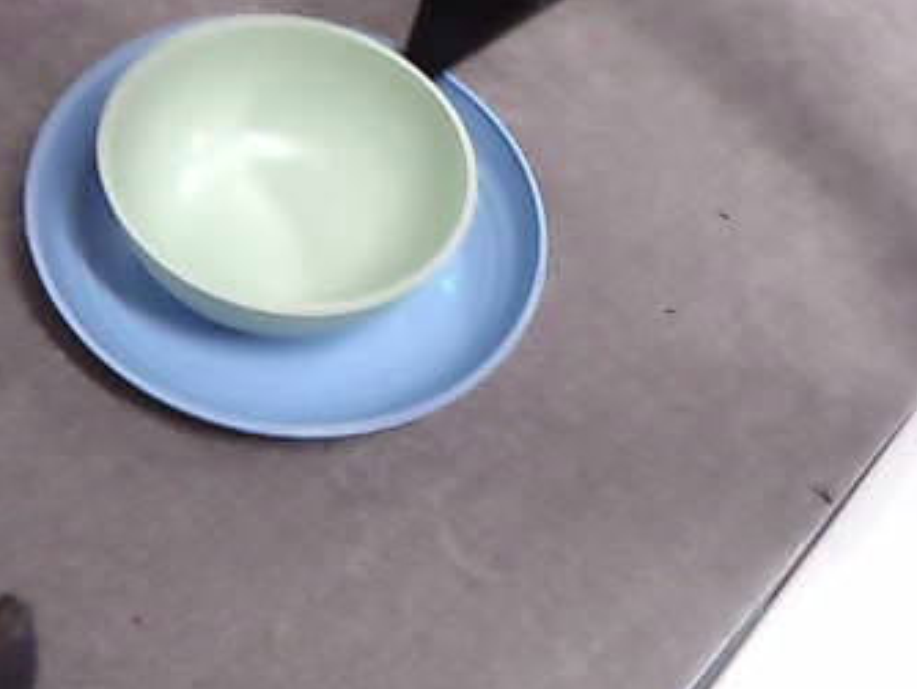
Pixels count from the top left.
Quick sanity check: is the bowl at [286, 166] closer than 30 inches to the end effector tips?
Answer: Yes
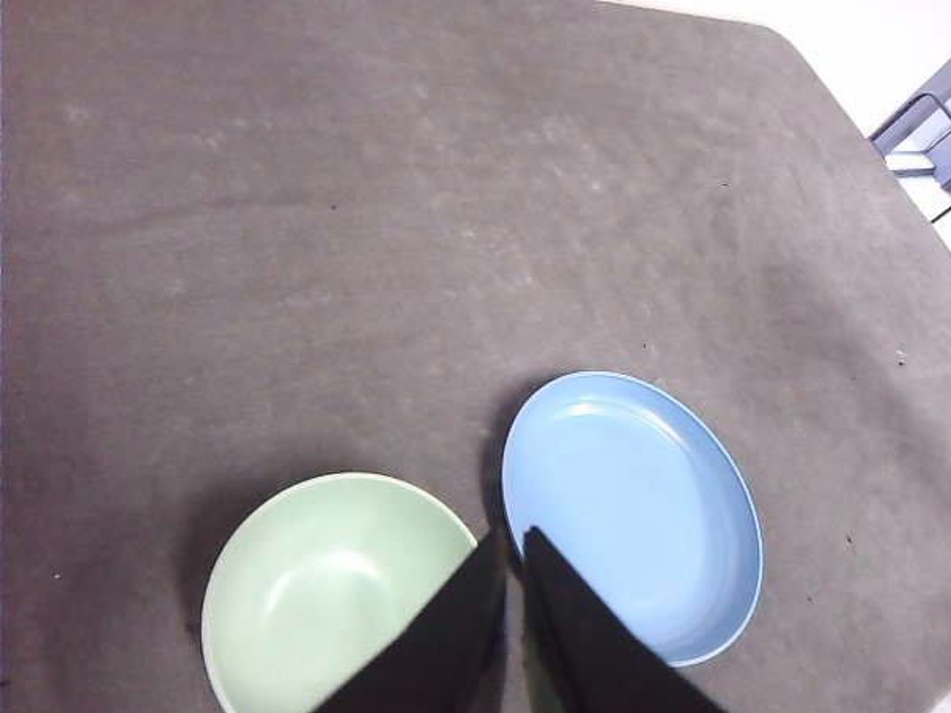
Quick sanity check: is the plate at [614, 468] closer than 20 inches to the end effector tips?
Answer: Yes
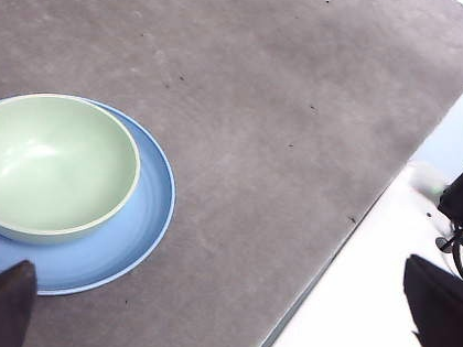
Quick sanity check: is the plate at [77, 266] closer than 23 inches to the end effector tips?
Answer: Yes
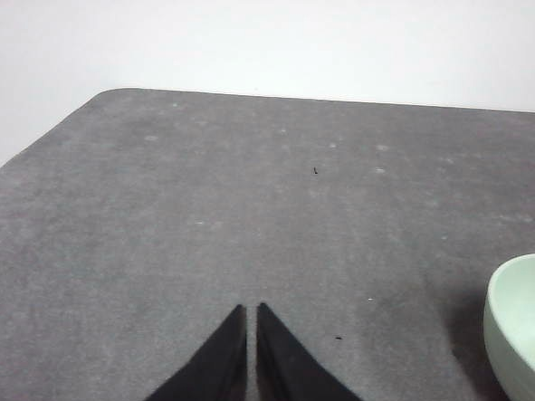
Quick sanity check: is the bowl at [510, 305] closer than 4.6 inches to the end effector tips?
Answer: No
